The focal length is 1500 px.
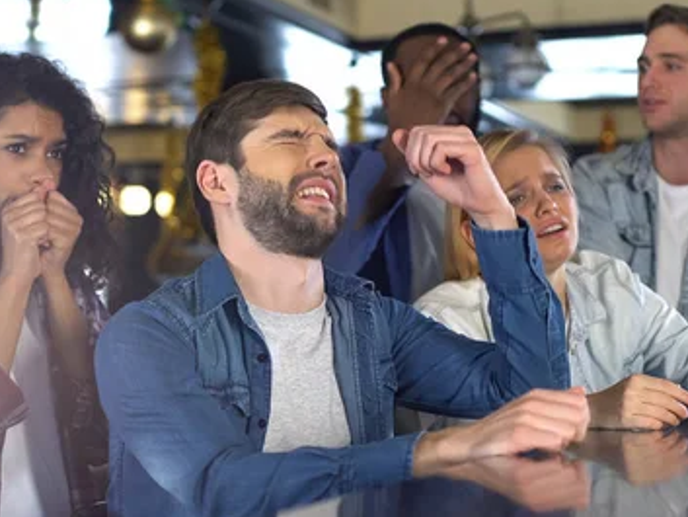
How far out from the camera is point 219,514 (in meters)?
1.60

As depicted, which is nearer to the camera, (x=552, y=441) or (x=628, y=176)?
(x=552, y=441)

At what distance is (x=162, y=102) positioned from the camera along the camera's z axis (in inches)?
542

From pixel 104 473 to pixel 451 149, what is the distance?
79 cm

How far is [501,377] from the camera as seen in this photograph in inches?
79.1

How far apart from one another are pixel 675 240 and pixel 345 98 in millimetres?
9424

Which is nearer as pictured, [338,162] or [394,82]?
[338,162]

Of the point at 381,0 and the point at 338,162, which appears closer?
the point at 338,162

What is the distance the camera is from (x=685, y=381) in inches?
92.8

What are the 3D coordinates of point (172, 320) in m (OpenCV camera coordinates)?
(-0.21, 0.07, 1.80)

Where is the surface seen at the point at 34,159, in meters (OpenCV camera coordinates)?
(-0.47, -0.15, 2.27)

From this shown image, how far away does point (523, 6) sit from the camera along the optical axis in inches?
376

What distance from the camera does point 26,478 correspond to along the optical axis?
7.12ft

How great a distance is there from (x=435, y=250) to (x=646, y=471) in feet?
5.29

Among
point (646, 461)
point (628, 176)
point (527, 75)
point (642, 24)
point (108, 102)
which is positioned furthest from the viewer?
point (108, 102)

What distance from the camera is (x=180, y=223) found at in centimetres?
889

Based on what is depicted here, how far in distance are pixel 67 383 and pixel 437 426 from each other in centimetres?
56

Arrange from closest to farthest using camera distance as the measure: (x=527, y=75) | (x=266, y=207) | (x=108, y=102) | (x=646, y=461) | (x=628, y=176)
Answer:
(x=646, y=461) → (x=266, y=207) → (x=628, y=176) → (x=527, y=75) → (x=108, y=102)

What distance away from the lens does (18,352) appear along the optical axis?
2211mm

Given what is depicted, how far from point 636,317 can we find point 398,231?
23.0 inches

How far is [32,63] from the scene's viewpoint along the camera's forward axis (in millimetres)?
2328

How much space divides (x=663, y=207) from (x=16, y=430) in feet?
5.33

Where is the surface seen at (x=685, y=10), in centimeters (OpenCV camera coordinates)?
(77, -56, 338)
